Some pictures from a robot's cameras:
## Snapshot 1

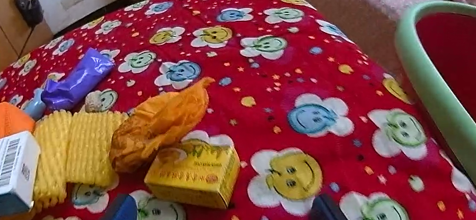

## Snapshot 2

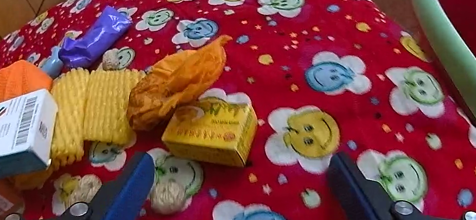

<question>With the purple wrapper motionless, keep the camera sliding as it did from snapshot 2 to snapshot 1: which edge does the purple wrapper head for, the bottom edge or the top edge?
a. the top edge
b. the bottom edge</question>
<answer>b</answer>
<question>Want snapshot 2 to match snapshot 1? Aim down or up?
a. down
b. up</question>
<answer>b</answer>
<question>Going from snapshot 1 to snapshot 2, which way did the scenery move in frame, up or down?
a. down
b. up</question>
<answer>b</answer>
